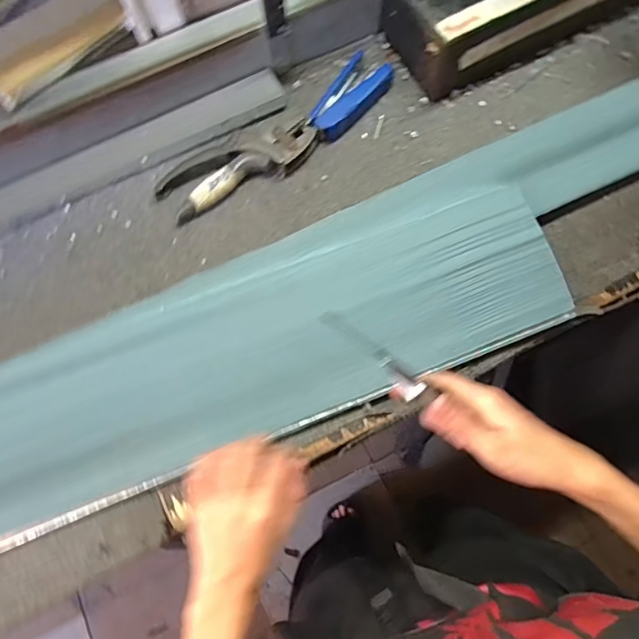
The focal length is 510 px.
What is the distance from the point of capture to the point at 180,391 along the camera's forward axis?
0.477 m

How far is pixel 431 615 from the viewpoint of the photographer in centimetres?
41.7

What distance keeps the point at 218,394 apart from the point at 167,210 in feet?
0.665

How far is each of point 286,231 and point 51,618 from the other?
1.213m

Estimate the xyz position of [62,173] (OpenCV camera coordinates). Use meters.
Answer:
(-0.266, -0.151, 0.526)

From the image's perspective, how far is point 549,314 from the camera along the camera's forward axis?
0.478 m

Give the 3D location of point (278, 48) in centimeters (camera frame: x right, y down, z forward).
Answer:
(-4.4, -29.3, 54.8)

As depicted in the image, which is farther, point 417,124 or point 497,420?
point 417,124

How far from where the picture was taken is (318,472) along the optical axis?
4.213ft

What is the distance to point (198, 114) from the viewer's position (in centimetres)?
56.3

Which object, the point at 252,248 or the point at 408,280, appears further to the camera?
the point at 252,248

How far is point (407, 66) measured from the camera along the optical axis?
590 mm

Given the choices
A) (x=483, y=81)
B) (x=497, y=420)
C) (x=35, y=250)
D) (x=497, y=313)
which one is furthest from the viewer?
(x=483, y=81)

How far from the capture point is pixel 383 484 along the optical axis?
49.73 inches

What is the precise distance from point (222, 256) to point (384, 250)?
0.166 m

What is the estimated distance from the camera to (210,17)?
522mm

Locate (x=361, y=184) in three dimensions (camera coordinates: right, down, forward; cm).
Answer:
(4.5, -14.5, 54.3)

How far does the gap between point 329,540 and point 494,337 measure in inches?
34.94

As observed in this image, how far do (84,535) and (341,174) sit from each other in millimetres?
424

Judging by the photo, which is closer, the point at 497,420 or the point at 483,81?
the point at 497,420

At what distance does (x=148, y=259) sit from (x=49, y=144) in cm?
15.0

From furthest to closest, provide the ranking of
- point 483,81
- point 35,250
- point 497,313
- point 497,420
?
1. point 483,81
2. point 35,250
3. point 497,313
4. point 497,420

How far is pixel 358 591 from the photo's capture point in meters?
0.506
